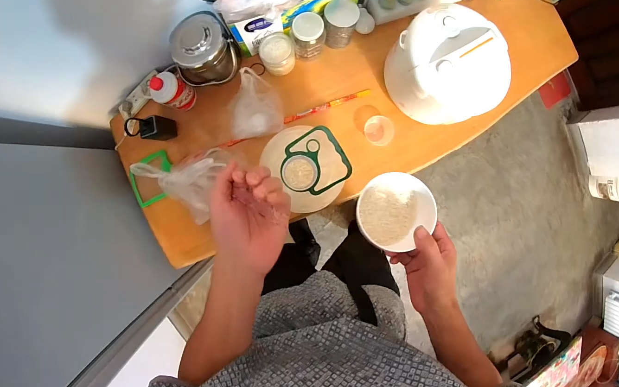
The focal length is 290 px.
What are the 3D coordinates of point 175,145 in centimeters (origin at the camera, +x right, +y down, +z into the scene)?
(-39.4, -13.0, 75.8)

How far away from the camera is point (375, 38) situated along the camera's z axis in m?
0.69

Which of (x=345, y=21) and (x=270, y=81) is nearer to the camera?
(x=345, y=21)

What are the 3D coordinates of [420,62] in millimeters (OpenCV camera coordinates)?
(208, -250, 473)

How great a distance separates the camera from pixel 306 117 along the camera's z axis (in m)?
0.72

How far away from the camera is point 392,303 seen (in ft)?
1.74

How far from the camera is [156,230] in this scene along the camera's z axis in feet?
2.49

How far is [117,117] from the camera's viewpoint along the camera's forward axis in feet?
2.35

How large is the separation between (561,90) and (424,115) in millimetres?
1782

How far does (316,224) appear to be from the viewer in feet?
4.64

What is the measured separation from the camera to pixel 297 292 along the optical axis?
0.54 metres

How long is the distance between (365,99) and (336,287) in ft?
1.58

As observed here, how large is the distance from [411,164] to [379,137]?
0.405 feet

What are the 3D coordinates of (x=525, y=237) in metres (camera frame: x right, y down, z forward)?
(1.355, 0.308, 1.413)

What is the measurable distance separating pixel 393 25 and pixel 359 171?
0.43m

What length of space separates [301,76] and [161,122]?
38.5cm

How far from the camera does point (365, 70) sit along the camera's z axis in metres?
0.71

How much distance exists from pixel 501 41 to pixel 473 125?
323mm

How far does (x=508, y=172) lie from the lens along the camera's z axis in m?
1.38

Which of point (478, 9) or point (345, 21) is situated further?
point (478, 9)
